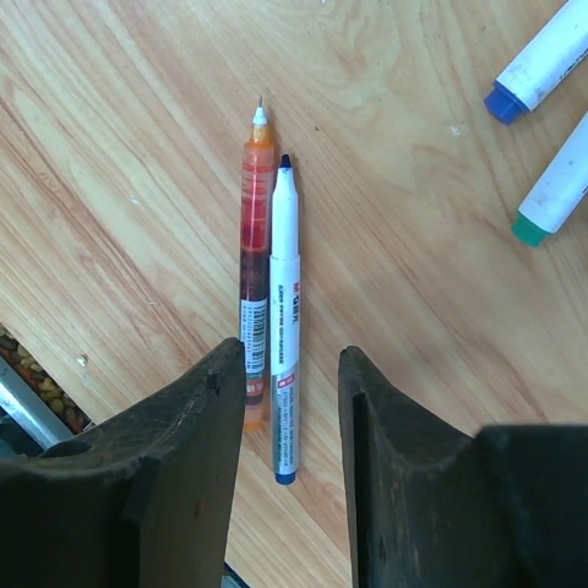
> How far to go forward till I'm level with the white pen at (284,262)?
3.6 centimeters more.
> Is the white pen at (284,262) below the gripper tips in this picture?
No.
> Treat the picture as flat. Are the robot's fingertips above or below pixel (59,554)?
In the picture, the robot's fingertips are above pixel (59,554).
